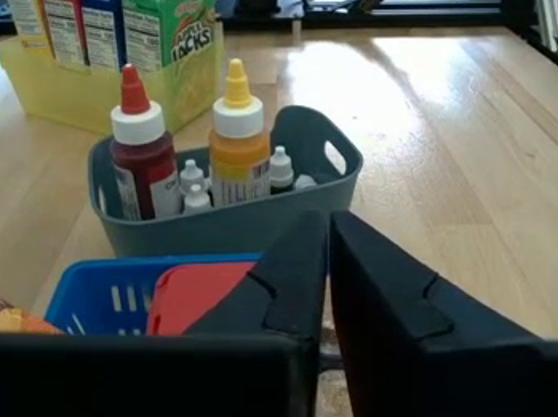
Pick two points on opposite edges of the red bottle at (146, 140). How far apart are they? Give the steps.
True span ≈ 3.3 cm
Edges: (110, 146), (172, 137)
Span in pixels = √((172 - 110)² + (146 - 137)²) = 63 px
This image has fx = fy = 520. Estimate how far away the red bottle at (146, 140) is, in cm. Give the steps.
Depth = focal length · true span / span in pixels = 520 · 3.3 / 63 = 27.2 cm
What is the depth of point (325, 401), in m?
0.170
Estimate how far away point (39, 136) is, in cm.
46.0
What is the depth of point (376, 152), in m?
0.427
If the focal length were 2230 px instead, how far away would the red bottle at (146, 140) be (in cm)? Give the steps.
Depth = focal length · true span / span in pixels = 2230 · 3.3 / 63 = 116.8 cm
